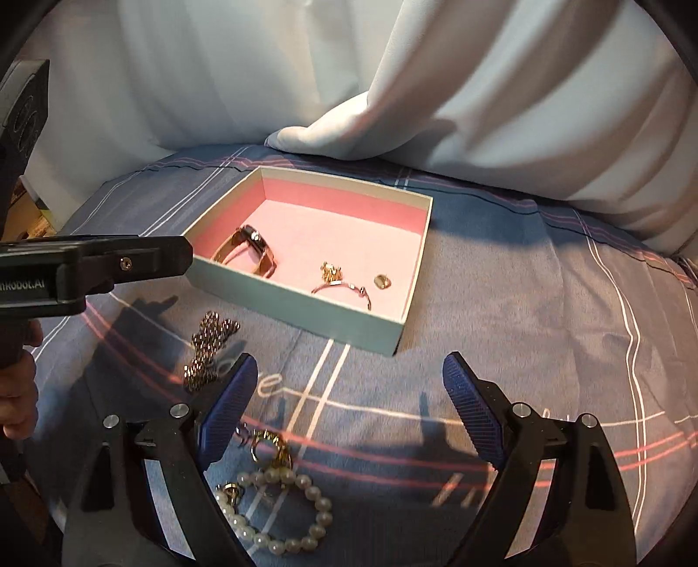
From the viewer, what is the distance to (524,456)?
0.049 meters

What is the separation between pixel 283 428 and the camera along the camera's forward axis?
0.153 meters

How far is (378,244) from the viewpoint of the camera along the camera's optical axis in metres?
0.269

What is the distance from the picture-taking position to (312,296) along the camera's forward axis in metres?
0.166

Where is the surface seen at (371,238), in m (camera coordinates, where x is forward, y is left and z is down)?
(0.274, -0.024, -0.045)

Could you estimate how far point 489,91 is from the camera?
0.180 meters

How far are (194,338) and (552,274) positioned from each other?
1.138ft

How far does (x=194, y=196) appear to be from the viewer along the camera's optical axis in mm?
351

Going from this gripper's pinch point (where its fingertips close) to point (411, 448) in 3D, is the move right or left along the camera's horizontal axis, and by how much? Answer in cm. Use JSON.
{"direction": "right", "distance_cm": 3.8}

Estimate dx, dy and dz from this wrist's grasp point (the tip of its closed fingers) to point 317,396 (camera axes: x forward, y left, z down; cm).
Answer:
(4.0, 2.2, 4.0)

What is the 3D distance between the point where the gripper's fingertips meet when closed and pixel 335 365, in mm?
62

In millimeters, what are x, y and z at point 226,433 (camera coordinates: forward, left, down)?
(75, 42, 52)

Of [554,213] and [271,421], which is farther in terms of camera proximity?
[554,213]

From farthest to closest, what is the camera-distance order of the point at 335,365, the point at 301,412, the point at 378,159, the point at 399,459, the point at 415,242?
the point at 378,159
the point at 415,242
the point at 335,365
the point at 301,412
the point at 399,459

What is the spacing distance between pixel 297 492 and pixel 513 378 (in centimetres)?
16.9

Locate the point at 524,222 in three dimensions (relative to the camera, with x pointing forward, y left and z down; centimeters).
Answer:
(29.0, -22.9, -7.9)

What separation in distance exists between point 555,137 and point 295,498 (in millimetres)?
399

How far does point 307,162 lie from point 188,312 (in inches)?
11.54

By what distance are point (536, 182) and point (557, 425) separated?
0.334 m

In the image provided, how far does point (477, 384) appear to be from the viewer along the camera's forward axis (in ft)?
0.283

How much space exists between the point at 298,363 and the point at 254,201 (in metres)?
0.204

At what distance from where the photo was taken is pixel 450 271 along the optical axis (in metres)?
0.244

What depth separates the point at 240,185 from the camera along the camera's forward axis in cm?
25.9

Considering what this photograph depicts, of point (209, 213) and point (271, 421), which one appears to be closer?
point (271, 421)

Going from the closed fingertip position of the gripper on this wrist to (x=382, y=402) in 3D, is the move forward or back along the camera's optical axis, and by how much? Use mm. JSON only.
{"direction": "forward", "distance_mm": 36}

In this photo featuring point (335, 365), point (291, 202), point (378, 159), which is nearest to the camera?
point (335, 365)
